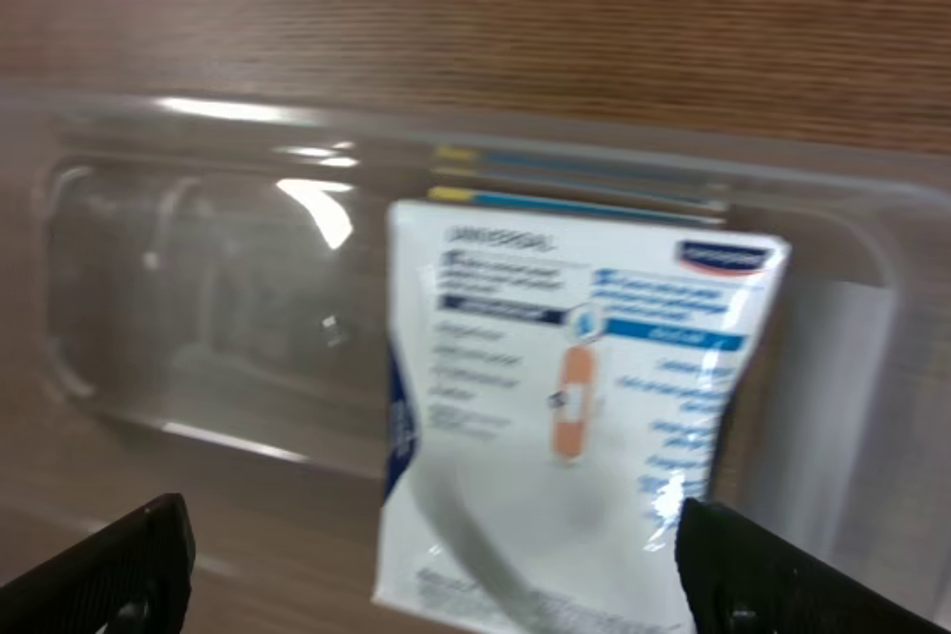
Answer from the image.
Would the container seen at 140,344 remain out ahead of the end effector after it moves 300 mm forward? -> nope
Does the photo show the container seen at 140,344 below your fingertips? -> nope
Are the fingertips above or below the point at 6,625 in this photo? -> above
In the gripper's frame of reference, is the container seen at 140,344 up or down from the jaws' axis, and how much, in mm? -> down by 41 mm
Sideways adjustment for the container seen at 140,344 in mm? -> left by 133 mm
